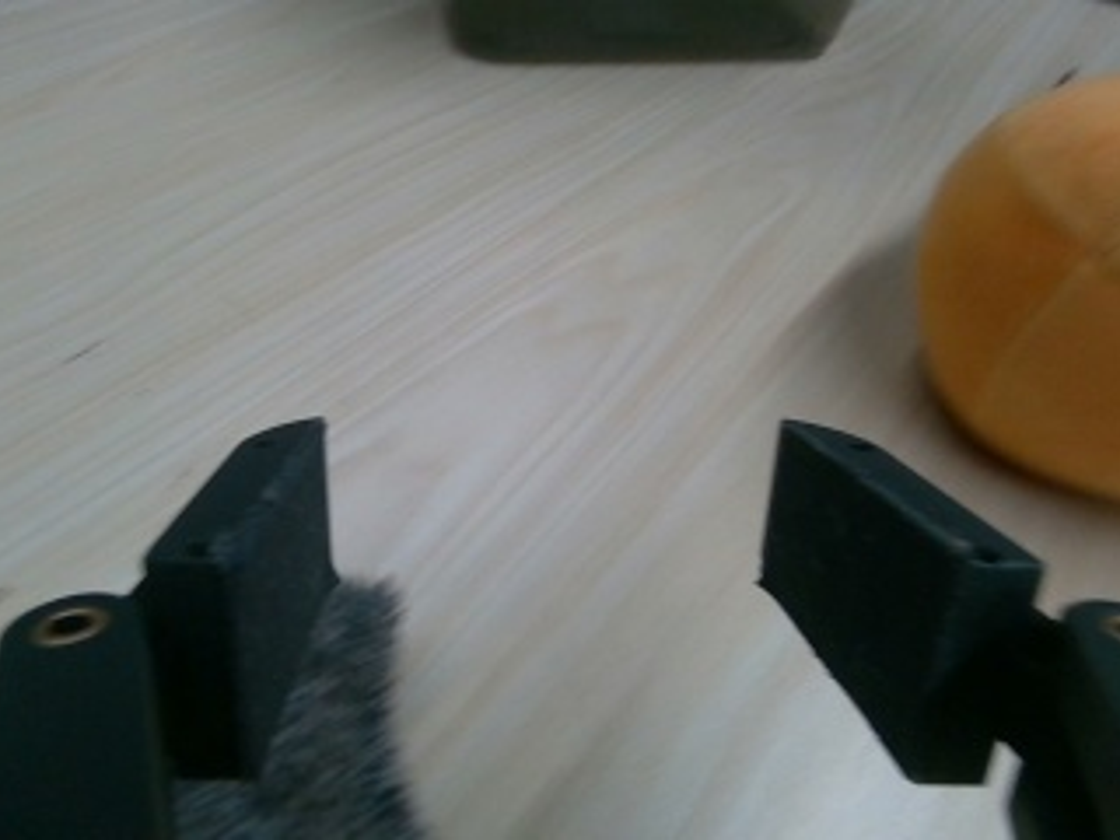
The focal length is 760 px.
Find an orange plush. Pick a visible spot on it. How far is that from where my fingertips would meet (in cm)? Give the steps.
Where the fingertips would meet: at (547, 470), depth ≈ 11.4 cm
Orange plush: at (1072, 250), depth ≈ 16.8 cm
Ahead = object depth - fingertip depth = 16.8 - 11.4 = 5.4 cm
Right of the fingertips ≈ 12.2 cm
Down from the fingertips ≈ -4.5 cm
Straight-line distance = sqrt(ahead^2 + right^2 + down^2) = sqrt(5.4^2 + 12.2^2 + (-4.5)^2) = 14.1 cm
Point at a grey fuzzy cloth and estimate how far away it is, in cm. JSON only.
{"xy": [327, 796], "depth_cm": 14.8}
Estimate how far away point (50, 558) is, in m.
0.180
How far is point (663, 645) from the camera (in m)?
0.174
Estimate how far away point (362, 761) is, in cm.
15.2
